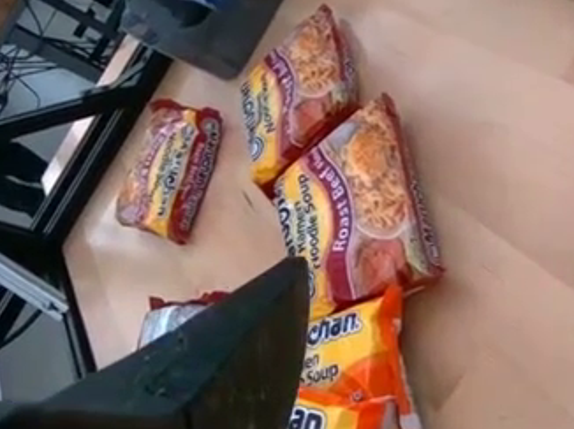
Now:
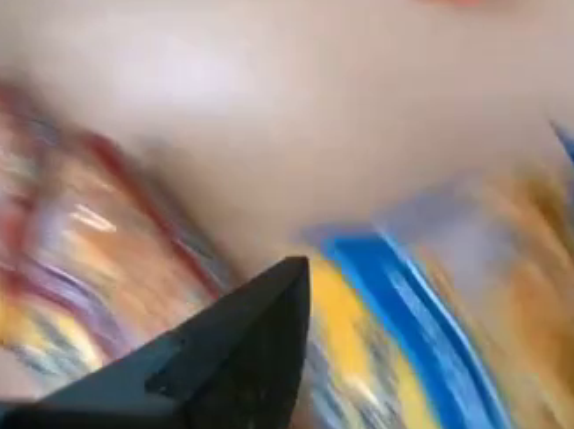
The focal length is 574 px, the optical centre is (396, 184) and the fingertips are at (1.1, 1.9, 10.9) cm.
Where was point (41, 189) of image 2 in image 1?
[344, 110]
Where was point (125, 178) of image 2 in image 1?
[396, 129]
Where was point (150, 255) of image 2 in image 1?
[390, 175]
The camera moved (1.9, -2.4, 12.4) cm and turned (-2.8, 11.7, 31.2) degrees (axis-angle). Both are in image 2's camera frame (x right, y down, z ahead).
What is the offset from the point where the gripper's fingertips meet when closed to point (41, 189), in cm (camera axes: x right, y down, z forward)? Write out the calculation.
Same point in image 1: (344, 110)
Lens distortion: small
Corrected for the turn = (344, 110) rotated by (2.8, -11.7, -31.2) degrees = (186, 151)
Parallax in x = 186 - 41 = 145 px
Pixels from centre = 186 - 396 = -210 px
Depth = (focal length × move right - pixels from centre × move ahead) / parallax = (574 × 1.9 - (-210) × 12.4) / 145 = (1090.6 - (-2604)) / 145 = 3694.6 / 145 = 25.5 cm
Right of the camera ≈ -16.0 cm
Down from the camera ≈ 0.2 cm
From the fingertips = (right, down, depth) - fingertips = (-16.0, 0.2, 25.5) - (1.1, 1.9, 10.9) = (-17.1, -1.7, 14.6) cm
Would closing now pinch that exact spot? no
